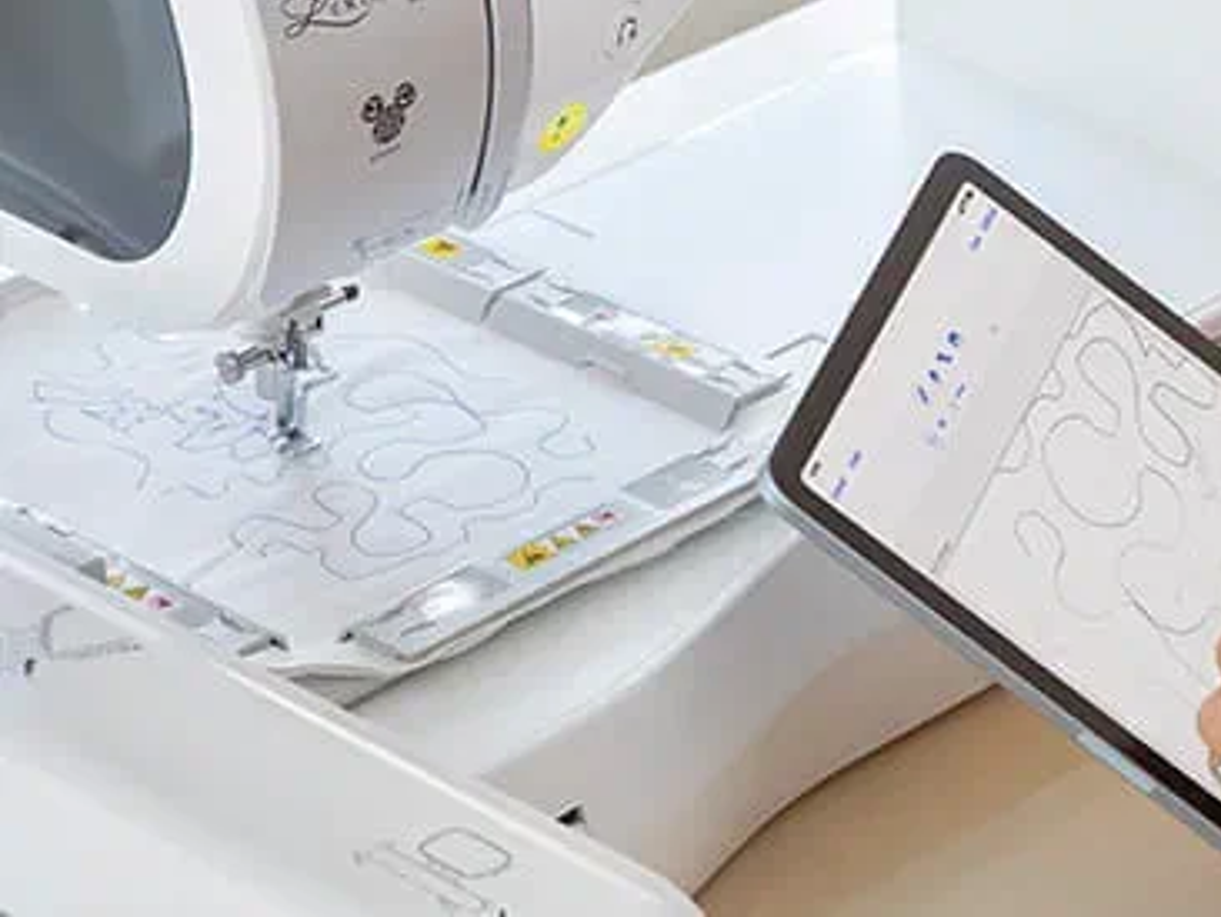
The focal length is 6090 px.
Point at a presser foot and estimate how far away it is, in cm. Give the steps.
Location: (288, 365)
Edge pixels: (271, 445), (311, 291)
Apparent size = √((311 - 271)² + (445 - 291)²) = 159 px
True size ≈ 5.0 cm
Distance = focal length · true size / apparent size = 6090 · 5.0 / 159 = 191.5 cm
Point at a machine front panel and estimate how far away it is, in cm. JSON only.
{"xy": [375, 91], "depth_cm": 174.9}
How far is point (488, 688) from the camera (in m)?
1.856
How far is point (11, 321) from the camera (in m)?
1.986
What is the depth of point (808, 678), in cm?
192.9
